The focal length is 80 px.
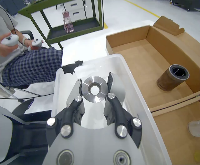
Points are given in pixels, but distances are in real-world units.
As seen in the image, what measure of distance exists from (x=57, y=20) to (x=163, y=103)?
3.397 metres

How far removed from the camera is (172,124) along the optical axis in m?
0.182

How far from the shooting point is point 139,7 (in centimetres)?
222.9

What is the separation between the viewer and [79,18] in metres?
1.598

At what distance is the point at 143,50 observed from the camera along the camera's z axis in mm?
330

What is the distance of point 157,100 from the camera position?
218 millimetres

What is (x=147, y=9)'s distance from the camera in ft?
6.932

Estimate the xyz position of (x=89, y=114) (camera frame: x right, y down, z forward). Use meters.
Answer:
(-0.025, 0.111, 0.237)

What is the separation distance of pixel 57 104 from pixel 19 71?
48.4cm

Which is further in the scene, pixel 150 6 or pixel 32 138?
pixel 150 6

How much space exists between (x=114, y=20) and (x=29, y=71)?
89.39 inches

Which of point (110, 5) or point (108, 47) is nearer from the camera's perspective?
point (108, 47)

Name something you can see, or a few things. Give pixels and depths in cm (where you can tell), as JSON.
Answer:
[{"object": "silver metal disc", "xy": [87, 92]}, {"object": "clear plastic bin", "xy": [134, 84]}, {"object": "dark cylindrical bushing", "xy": [172, 77], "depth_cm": 17.9}]

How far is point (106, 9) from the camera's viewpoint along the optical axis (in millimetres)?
2468

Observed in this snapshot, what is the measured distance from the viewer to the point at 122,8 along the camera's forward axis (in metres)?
2.352

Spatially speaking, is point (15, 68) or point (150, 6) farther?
point (150, 6)

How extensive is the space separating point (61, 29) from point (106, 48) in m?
0.982

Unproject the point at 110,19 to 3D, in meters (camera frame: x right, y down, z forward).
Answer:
(0.362, -1.658, 1.972)
